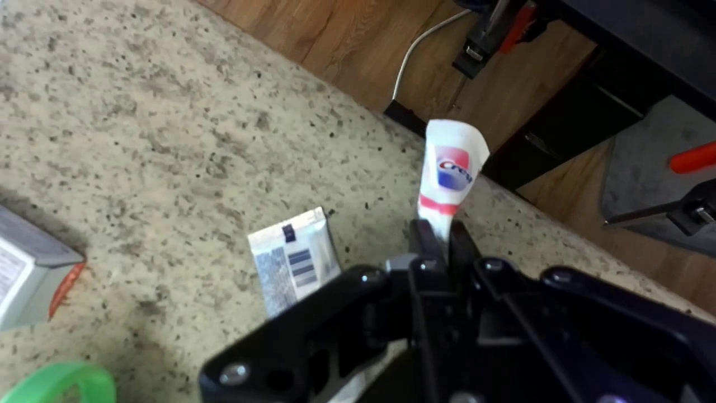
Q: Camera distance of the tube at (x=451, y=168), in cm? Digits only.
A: 17.2
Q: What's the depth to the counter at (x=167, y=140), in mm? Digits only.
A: 201
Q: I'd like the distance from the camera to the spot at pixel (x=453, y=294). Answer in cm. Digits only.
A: 10.6
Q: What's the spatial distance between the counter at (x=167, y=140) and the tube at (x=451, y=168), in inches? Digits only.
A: 5.4
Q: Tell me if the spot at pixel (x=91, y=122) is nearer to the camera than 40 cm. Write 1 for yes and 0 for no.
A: 1
